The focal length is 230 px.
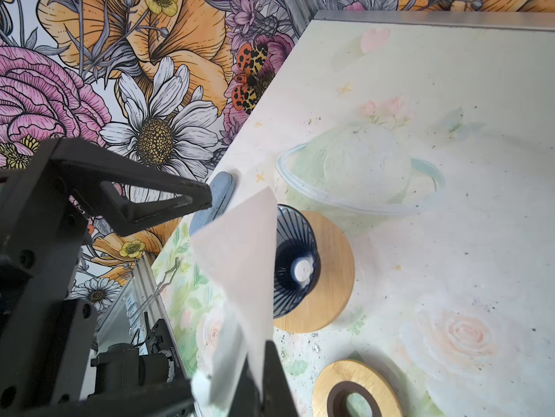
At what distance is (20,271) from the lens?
8.7 centimetres

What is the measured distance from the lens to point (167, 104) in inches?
20.21

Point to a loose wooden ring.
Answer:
(355, 390)

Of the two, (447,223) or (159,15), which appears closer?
(447,223)

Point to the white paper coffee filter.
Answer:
(241, 260)

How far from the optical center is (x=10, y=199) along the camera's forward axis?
3.72 inches

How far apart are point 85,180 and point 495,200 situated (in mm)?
384

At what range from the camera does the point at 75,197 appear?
0.131m

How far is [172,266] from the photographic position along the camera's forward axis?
55.6 cm

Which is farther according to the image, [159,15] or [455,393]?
[159,15]

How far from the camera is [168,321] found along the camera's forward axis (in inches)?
19.81

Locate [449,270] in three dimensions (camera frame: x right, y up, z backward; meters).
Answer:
(0.196, -0.068, -0.280)

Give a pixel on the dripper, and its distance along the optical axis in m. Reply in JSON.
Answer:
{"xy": [295, 263], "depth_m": 0.273}

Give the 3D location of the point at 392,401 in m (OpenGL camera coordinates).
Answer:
(0.119, -0.189, -0.244)

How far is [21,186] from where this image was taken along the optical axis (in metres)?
0.099

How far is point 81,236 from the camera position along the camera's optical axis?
0.444ft

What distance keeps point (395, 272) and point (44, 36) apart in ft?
2.039

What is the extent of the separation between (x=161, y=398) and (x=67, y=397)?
0.068 meters

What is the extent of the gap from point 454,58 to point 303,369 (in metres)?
0.464

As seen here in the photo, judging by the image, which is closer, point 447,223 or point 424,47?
point 447,223
